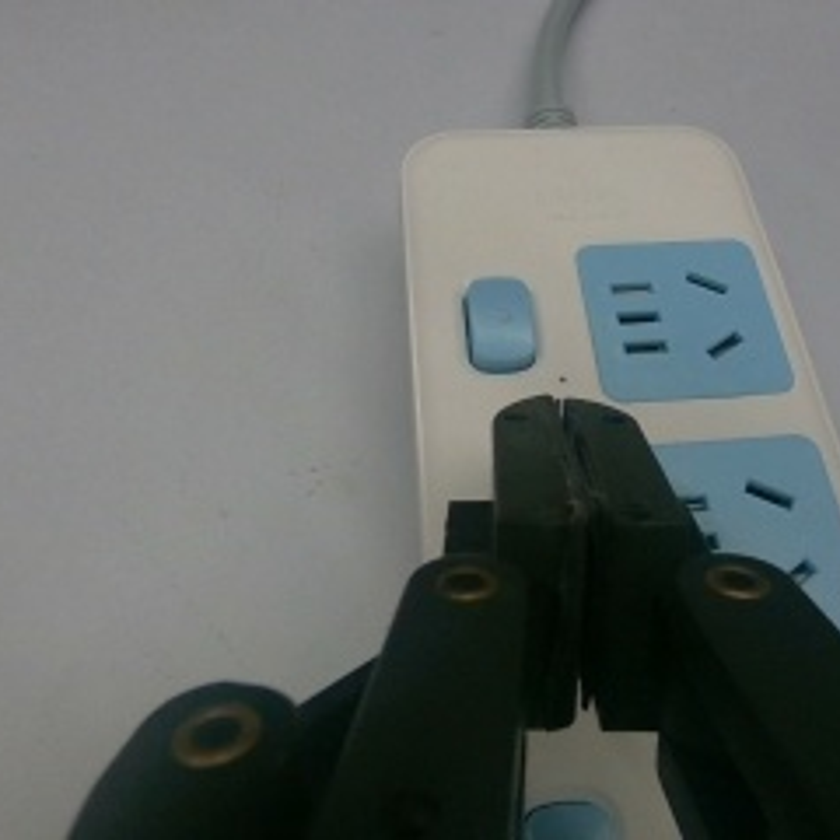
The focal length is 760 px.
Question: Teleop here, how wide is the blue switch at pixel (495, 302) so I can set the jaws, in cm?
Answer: 1.1 cm

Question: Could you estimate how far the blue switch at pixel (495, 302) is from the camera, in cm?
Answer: 13.2 cm

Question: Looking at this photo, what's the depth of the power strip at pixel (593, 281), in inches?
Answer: 5.4 in

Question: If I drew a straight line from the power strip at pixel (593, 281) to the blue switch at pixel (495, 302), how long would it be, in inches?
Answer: 0.8 in

